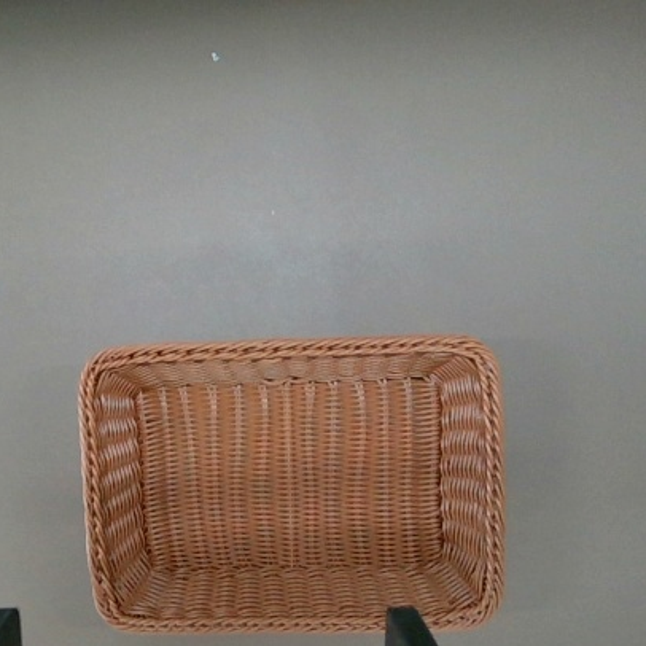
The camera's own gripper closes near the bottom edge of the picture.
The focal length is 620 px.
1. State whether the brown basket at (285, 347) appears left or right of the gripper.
right
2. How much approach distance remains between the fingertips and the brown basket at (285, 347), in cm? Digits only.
34.9
